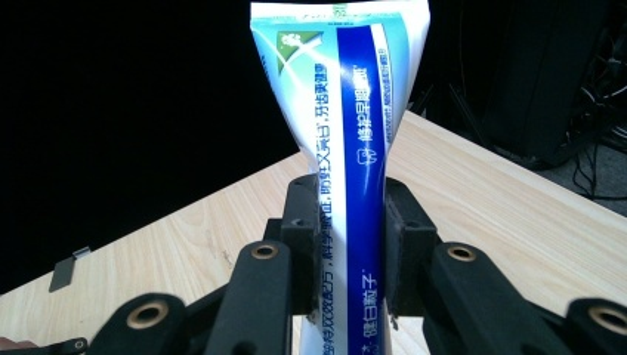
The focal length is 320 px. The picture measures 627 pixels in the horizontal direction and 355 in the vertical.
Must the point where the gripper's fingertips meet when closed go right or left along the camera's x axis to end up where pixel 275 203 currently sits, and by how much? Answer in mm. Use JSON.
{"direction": "left", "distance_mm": 55}

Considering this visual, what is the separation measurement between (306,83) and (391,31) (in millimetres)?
27

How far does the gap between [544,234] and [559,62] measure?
3.085 feet

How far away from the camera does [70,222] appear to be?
0.489 meters

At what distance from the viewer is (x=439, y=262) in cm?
6.6

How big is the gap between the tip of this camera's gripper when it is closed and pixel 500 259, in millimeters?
247

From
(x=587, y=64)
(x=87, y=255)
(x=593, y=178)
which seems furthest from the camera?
(x=593, y=178)

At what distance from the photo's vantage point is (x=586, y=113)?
1116mm

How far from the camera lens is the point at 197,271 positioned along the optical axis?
34.5 cm

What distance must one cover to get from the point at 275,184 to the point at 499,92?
3.546 feet

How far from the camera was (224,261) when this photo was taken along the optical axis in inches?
13.70

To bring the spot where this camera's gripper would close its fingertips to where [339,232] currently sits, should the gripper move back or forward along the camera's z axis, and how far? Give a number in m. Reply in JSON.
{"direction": "back", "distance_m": 0.028}

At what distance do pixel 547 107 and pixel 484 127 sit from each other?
24.4 cm

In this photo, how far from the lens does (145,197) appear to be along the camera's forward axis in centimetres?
53.5

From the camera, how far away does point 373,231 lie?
84 millimetres

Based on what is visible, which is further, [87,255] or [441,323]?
[87,255]

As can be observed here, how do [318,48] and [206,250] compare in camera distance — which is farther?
[206,250]

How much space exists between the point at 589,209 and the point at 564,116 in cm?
91.9

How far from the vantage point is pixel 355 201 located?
0.278 feet

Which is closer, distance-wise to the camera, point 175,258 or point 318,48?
point 318,48

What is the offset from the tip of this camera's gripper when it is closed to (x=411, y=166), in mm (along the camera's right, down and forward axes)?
(115, -20, 292)

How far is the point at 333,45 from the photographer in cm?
8.5

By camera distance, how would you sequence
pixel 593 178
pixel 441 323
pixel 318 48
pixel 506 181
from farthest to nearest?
pixel 593 178 → pixel 506 181 → pixel 318 48 → pixel 441 323

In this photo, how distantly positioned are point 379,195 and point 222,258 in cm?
30.3

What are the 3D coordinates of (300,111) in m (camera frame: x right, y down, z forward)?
(-0.003, -0.018, 0.088)

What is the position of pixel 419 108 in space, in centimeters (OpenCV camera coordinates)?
(43.3, -28.0, 131.0)

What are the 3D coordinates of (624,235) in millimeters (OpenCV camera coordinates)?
(275, 52, 282)
